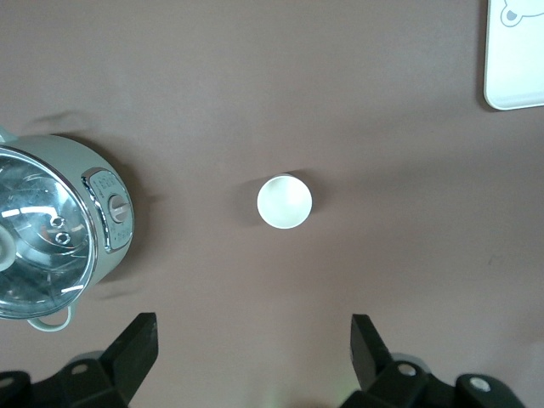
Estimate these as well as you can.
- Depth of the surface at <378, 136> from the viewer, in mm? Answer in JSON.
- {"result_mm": 520}
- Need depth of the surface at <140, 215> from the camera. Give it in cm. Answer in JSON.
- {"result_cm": 55.6}
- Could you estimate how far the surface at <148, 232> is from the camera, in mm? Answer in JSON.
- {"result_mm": 564}
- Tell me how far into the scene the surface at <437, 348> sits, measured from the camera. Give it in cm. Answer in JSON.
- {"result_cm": 62.1}
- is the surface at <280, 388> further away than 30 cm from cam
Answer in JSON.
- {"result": true}
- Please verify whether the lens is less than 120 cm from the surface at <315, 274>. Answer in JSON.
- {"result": true}
